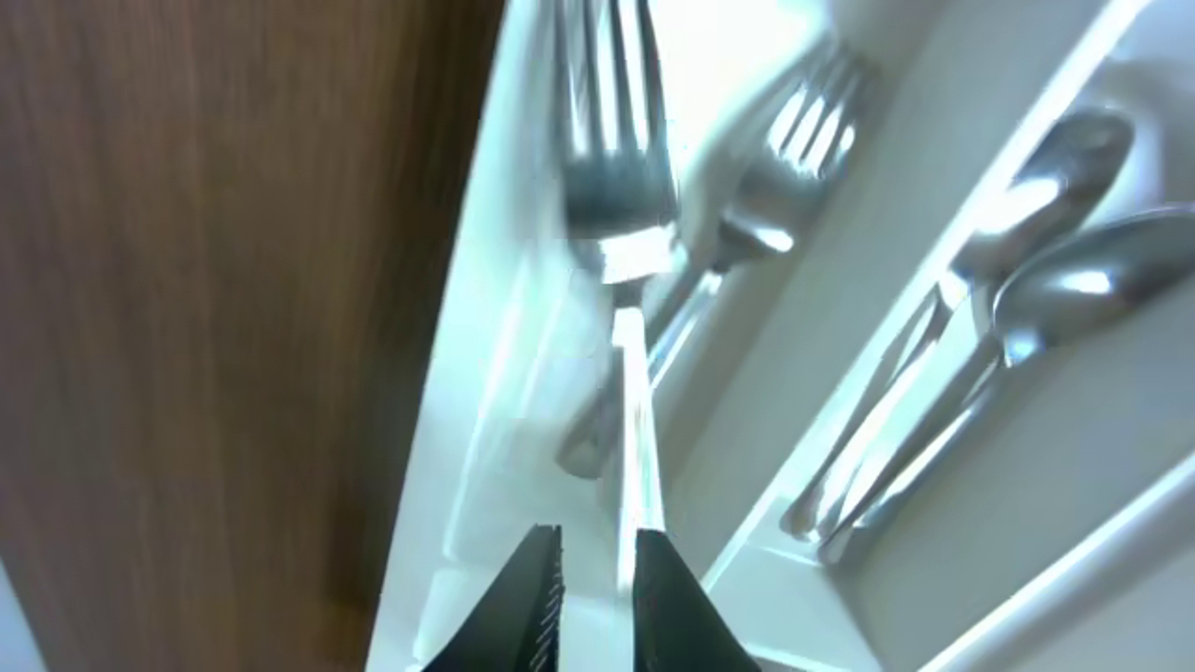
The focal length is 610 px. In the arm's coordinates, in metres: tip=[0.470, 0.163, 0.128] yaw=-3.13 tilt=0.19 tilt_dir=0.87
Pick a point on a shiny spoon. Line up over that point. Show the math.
Shiny spoon: pixel (1106, 271)
Spot straight below the gripper: (642, 229)
Offset right in the image ≈ 0.145 m
Offset up in the image ≈ -0.003 m
Image right, in the arm's axes = (cos(yaw), sin(yaw)) = (cos(-3.13), sin(-3.13)) = (-1.000, -0.012)
Image up, in the arm's axes = (-sin(yaw), cos(yaw)) = (0.012, -1.000)
Move = offset right * image right + offset up * image up = 0.145 * (-1.000, -0.012) + (-0.003) * (0.012, -1.000) = (-0.145, 0.001) m
Target = tip + move = (0.470, 0.163) + (-0.145, 0.001) = (0.325, 0.164) m
Length of the move = sqrt((-0.145)^2 + 0.001^2) = 0.145 m
Already lined up (within 0.02 m)? 0.145 >= 0.02, so no
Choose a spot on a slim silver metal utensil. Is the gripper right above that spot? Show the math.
Slim silver metal utensil: pixel (1065, 180)
Spot straight below the gripper: (642, 229)
Offset right in the image ≈ 0.116 m
Offset up in the image ≈ 0.028 m
Image right, in the arm's axes = (cos(yaw), sin(yaw)) = (cos(-3.13), sin(-3.13)) = (-1.000, -0.012)
Image up, in the arm's axes = (-sin(yaw), cos(yaw)) = (0.012, -1.000)
Move = offset right * image right + offset up * image up = 0.116 * (-1.000, -0.012) + 0.028 * (0.012, -1.000) = (-0.116, -0.029) m
Target = tip + move = (0.470, 0.163) + (-0.116, -0.029) = (0.354, 0.134) m
Length of the move = sqrt((-0.116)^2 + (-0.029)^2) = 0.120 m
Lined up (within 0.02 m)? 0.120 >= 0.02, so no
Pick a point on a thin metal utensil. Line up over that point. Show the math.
Thin metal utensil: pixel (794, 170)
Spot straight below the gripper: (642, 229)
Offset right in the image ≈ 0.046 m
Offset up in the image ≈ 0.023 m
Image right, in the arm's axes = (cos(yaw), sin(yaw)) = (cos(-3.13), sin(-3.13)) = (-1.000, -0.012)
Image up, in the arm's axes = (-sin(yaw), cos(yaw)) = (0.012, -1.000)
Move = offset right * image right + offset up * image up = 0.046 * (-1.000, -0.012) + 0.023 * (0.012, -1.000) = (-0.046, -0.024) m
Target = tip + move = (0.470, 0.163) + (-0.046, -0.024) = (0.424, 0.139) m
Length of the move = sqrt((-0.046)^2 + (-0.024)^2) = 0.052 m
Already lined up (within 0.02 m)? 0.052 >= 0.02, so no
